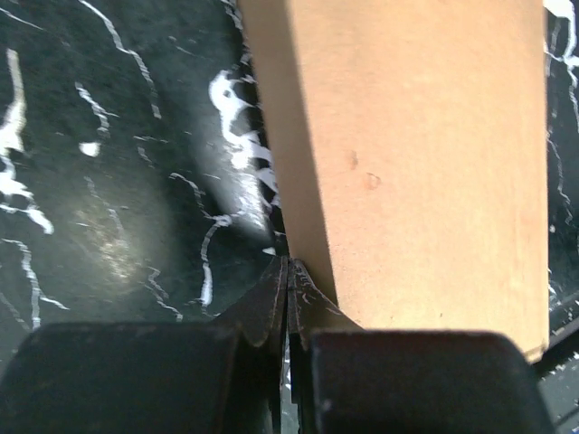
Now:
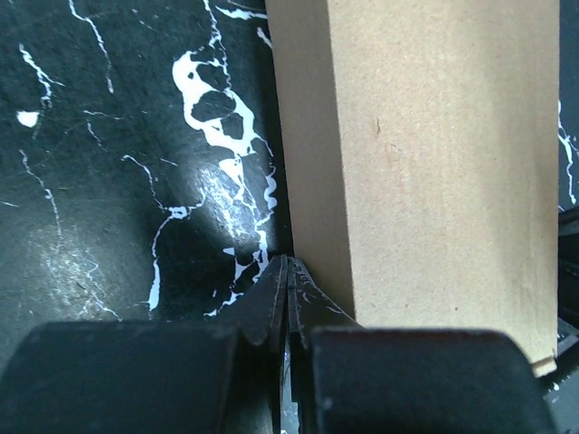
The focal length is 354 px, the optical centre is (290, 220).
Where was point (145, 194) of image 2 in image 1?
[192, 207]
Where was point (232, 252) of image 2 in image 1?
[272, 252]
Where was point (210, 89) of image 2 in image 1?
[245, 104]
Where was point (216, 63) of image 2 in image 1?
[250, 79]
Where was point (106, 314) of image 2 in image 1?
[166, 311]
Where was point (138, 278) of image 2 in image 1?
[192, 280]
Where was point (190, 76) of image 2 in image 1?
[226, 94]
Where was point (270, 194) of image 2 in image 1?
hidden
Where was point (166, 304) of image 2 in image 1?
[217, 300]
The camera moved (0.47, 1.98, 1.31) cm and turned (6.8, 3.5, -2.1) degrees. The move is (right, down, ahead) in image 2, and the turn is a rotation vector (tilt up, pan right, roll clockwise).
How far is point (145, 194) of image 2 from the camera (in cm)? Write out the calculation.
In image 1: (192, 207)
Lens distortion: small
Corrected for the turn = (192, 207) rotated by (-6.8, -3.5, 2.1) degrees = (168, 245)
Parallax in y = 245 − 194 = 51 px
Pixels from centre = 245 − 220 = 25 px
Depth = (focal length × move down − pixels from centre × move ahead) / parallax = (354 × 1.98 − 25 × 1.31) / 51 = (700.92 − 32.75) / 51 = 668.17 / 51 = 13.1 cm
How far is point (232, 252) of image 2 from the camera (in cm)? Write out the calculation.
In image 1: (272, 252)
Lens distortion: small
Corrected for the turn = (272, 252) rotated by (-6.8, -3.5, 2.1) degrees = (248, 294)
Parallax in y = 294 − 252 = 42 px
Pixels from centre = 294 − 220 = 74 px
Depth = (focal length × move down − pixels from centre × move ahead) / parallax = (354 × 1.98 − 74 × 1.31) / 42 = (700.92 − 96.94) / 42 = 603.98 / 42 = 14.4 cm
